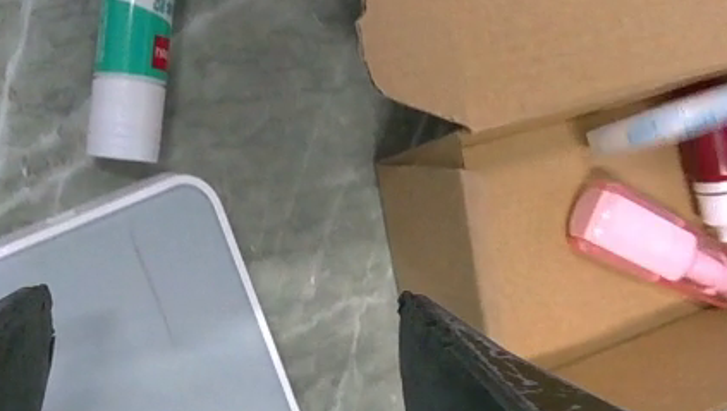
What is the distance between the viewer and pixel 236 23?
219 mm

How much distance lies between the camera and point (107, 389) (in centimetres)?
18.8

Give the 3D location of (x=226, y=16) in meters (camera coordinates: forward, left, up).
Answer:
(0.217, 0.041, 0.056)

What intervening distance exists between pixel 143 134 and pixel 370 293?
0.095 meters

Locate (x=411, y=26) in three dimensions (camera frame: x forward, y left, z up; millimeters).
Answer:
(172, -10, 40)

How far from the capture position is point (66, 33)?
196 millimetres

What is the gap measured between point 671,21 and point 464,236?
8.8cm

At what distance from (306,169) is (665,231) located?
0.133 meters

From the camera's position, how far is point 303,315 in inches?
9.32

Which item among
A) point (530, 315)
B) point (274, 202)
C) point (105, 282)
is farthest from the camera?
point (530, 315)

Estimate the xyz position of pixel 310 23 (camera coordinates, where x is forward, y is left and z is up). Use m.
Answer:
(0.230, 0.017, 0.056)

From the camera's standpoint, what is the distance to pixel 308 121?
23.2 centimetres

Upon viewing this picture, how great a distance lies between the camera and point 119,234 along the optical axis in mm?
187

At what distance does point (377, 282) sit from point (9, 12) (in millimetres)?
139

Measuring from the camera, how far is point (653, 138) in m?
0.263

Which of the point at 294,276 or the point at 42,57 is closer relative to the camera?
the point at 42,57

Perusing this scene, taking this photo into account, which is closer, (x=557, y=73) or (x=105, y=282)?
(x=105, y=282)

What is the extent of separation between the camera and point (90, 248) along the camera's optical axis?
0.601ft

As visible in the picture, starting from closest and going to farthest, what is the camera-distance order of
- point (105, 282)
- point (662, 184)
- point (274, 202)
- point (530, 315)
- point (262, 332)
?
point (105, 282), point (262, 332), point (274, 202), point (530, 315), point (662, 184)

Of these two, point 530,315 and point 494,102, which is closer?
point 494,102

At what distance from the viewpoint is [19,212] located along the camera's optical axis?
19.4 centimetres

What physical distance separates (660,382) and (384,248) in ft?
0.350

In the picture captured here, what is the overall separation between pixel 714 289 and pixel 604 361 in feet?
0.170
